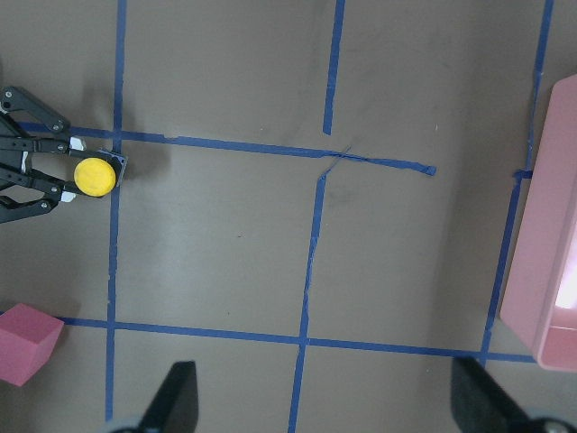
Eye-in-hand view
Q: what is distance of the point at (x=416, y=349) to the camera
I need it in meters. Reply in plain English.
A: The point at (x=416, y=349) sits 0.537 meters from the camera.
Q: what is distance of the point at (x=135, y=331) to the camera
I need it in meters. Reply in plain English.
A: The point at (x=135, y=331) sits 0.527 meters from the camera.
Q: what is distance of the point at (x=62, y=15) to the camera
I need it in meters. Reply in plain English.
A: The point at (x=62, y=15) sits 0.462 meters from the camera.
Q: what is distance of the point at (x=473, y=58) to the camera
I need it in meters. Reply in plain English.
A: The point at (x=473, y=58) sits 0.476 meters from the camera.
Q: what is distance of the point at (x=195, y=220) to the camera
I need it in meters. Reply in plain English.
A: The point at (x=195, y=220) sits 0.504 meters from the camera.
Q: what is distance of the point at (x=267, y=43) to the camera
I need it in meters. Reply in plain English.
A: The point at (x=267, y=43) sits 0.471 meters from the camera.
